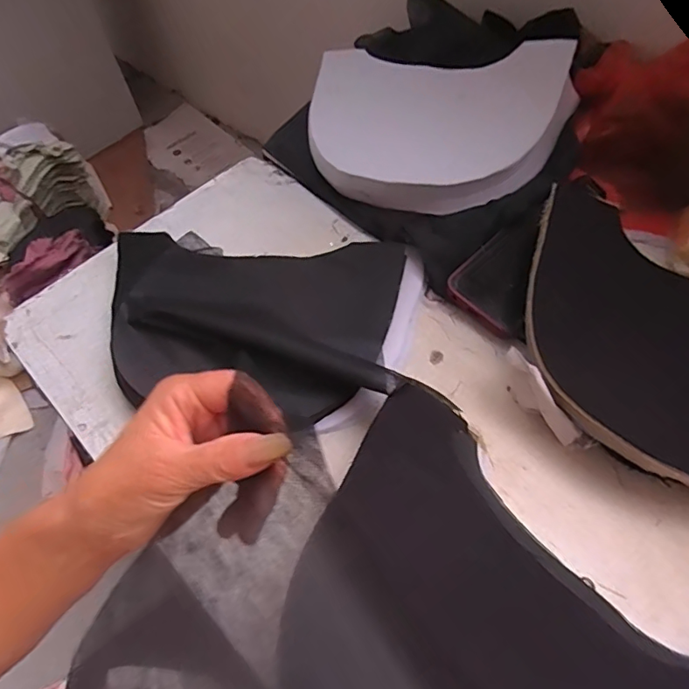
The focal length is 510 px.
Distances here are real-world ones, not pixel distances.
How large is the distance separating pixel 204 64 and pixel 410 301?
4.111ft

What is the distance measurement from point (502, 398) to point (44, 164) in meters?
0.970

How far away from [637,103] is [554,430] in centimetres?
35.9

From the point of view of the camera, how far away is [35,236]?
0.861 m

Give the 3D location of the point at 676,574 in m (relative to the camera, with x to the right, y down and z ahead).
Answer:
(0.235, 0.163, 0.361)

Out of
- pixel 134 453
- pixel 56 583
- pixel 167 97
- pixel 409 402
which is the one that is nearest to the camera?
pixel 134 453

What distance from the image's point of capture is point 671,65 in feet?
1.683

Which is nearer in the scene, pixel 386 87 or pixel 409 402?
pixel 409 402

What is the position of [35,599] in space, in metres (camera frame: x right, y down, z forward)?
(-0.161, 0.132, 0.265)

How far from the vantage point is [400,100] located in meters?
0.543

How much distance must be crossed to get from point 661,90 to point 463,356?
1.128ft

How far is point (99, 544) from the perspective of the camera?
0.247 m

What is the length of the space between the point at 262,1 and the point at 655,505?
144.8 centimetres

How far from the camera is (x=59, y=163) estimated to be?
0.992 meters

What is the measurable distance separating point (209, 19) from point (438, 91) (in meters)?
1.044

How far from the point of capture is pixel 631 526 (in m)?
0.377

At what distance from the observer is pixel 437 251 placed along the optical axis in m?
0.499

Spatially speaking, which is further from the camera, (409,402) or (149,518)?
(409,402)

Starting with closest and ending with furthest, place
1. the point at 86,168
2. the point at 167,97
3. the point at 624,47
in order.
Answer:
the point at 624,47, the point at 86,168, the point at 167,97

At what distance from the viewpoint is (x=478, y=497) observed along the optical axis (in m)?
0.336

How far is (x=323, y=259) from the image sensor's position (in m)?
0.487

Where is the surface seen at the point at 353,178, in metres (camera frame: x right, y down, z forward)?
(0.009, -0.169, 0.519)

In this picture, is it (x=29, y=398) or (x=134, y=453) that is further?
(x=29, y=398)
